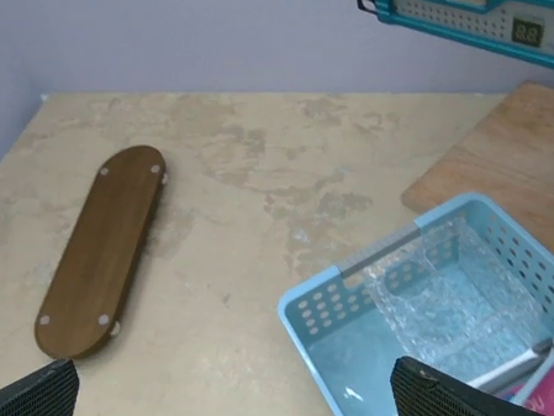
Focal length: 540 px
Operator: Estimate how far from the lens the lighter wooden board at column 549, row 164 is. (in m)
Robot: Looks like 0.571 meters.
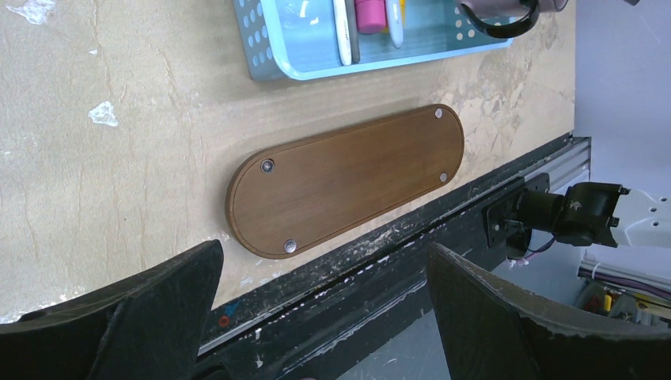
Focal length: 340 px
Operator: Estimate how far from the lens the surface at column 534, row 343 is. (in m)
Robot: Looks like 0.067 meters.
